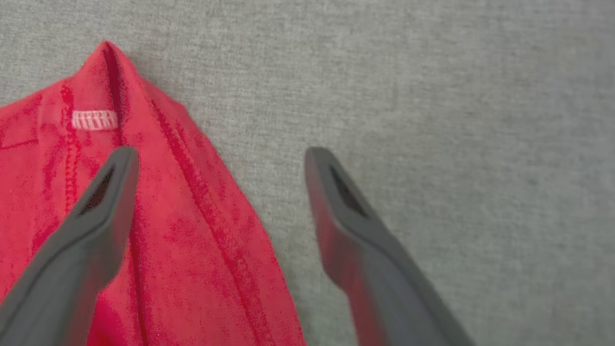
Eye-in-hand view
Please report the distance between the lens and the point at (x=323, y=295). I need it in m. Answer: 0.144 m
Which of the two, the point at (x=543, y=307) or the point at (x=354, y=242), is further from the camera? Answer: the point at (x=543, y=307)
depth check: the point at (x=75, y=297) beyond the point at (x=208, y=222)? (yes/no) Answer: no
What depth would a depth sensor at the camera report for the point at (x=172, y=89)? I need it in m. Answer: 0.154 m
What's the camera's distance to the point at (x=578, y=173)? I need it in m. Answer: 0.158 m
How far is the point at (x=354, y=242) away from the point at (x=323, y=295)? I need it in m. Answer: 0.068 m
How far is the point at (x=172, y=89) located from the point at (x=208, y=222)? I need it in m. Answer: 0.053 m
